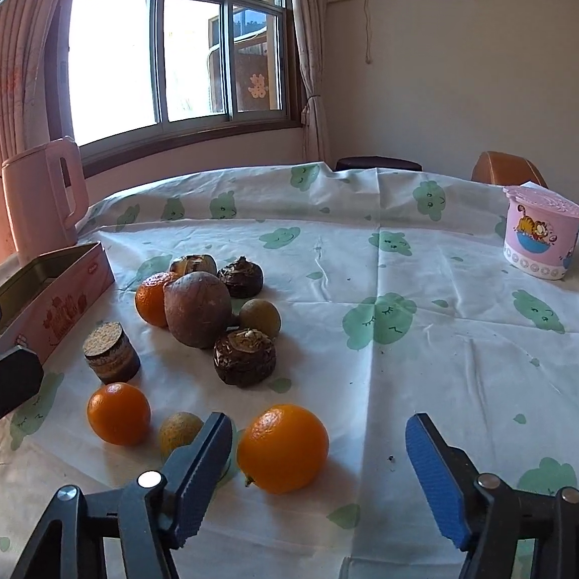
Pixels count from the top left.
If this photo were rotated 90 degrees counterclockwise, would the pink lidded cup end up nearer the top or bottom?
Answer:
Top.
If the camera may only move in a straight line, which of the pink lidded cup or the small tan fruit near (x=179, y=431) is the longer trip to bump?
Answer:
The pink lidded cup.
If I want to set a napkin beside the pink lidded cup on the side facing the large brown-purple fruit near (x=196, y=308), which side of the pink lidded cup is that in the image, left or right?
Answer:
Left.
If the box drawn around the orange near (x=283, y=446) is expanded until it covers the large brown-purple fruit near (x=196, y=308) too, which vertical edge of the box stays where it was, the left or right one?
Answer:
Right.
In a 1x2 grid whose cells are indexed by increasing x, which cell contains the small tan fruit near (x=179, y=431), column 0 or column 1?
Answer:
Column 0.
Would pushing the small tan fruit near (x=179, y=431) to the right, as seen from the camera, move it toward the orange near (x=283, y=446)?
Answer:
Yes.
